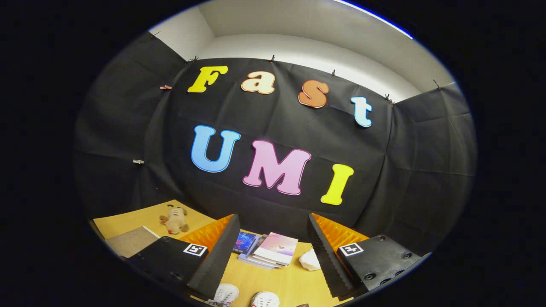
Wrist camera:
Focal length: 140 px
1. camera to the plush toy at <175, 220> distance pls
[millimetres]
505
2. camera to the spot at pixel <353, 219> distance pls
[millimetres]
789
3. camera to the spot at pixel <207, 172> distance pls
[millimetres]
835
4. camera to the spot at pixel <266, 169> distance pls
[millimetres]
809
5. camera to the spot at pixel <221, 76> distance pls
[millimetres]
873
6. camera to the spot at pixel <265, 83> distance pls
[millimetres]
850
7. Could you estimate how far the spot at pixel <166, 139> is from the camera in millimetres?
869
